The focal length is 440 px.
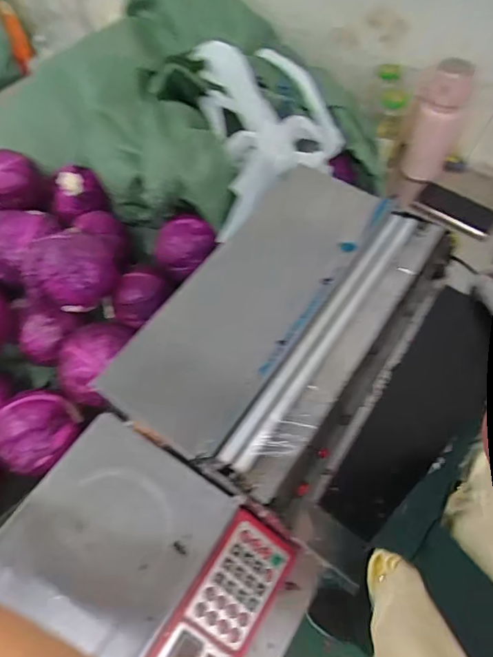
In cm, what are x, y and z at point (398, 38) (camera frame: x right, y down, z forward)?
(27.0, -51.7, 77.9)

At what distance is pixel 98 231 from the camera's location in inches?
30.23

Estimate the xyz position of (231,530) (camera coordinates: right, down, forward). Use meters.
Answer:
(-0.017, 0.238, 0.516)

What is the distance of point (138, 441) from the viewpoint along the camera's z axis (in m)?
0.552

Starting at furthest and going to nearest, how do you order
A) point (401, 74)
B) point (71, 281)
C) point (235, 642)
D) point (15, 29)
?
point (15, 29) > point (401, 74) > point (71, 281) > point (235, 642)

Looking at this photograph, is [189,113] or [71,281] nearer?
[71,281]

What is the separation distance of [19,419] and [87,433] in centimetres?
9.2

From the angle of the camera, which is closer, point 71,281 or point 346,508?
point 346,508

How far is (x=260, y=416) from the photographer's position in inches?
20.01

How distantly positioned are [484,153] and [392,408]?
0.560 metres

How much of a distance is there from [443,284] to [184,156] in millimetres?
429

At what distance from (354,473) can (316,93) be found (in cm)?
62.1

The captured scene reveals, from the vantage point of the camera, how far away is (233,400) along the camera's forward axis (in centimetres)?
52.1

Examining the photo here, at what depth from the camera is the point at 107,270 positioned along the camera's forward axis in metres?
0.629

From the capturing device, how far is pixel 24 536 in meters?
0.496

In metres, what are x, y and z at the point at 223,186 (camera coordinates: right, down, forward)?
(-0.036, -0.225, 0.691)

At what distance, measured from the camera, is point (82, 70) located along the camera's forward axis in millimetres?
710

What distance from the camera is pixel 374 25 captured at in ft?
2.450

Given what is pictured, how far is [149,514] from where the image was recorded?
0.504 m

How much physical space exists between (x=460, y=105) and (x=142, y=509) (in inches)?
31.98

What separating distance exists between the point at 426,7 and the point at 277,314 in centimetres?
59.8

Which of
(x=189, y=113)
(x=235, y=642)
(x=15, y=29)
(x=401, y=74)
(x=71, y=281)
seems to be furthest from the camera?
(x=15, y=29)

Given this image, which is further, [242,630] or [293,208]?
[293,208]
